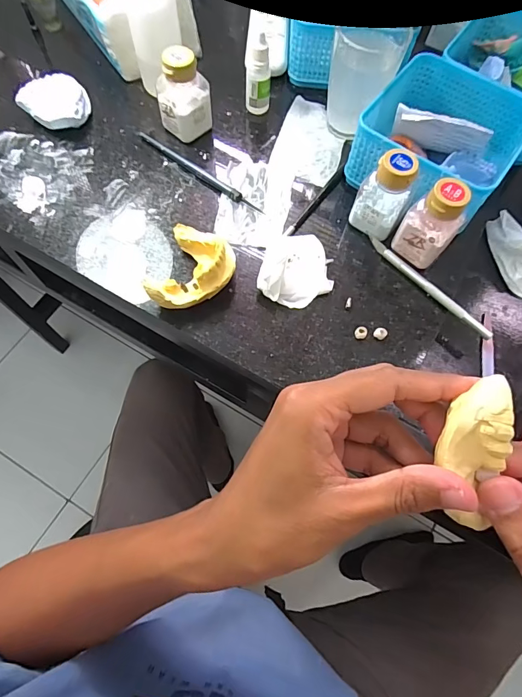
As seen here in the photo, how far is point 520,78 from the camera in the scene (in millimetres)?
448

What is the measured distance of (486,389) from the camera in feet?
0.558

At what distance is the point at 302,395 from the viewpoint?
0.185m

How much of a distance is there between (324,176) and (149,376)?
0.392 metres

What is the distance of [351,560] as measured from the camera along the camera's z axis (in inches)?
34.89

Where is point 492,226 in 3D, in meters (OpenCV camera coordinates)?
(0.234, -0.123, 0.401)

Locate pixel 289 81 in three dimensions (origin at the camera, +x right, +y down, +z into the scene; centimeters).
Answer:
(3.3, -30.2, 45.1)

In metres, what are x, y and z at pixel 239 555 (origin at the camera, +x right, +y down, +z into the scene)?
(-0.010, 0.094, 0.181)

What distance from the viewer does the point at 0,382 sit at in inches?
45.83

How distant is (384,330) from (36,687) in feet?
1.059

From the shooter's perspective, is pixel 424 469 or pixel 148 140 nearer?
pixel 424 469

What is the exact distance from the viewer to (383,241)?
14.48 inches

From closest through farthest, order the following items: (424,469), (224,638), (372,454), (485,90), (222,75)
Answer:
(424,469)
(372,454)
(224,638)
(485,90)
(222,75)

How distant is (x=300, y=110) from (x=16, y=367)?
1123 millimetres

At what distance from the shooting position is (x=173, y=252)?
1.184 feet

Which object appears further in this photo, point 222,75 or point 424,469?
point 222,75

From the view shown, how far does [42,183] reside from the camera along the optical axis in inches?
15.06

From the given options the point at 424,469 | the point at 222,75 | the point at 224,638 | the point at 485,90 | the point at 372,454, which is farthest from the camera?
the point at 222,75

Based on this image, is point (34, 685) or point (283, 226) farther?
point (283, 226)

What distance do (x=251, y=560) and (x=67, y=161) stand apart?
400 millimetres

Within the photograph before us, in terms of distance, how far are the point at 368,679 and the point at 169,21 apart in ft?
2.363

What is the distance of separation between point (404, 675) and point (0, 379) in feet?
3.935

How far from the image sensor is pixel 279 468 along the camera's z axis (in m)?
0.180
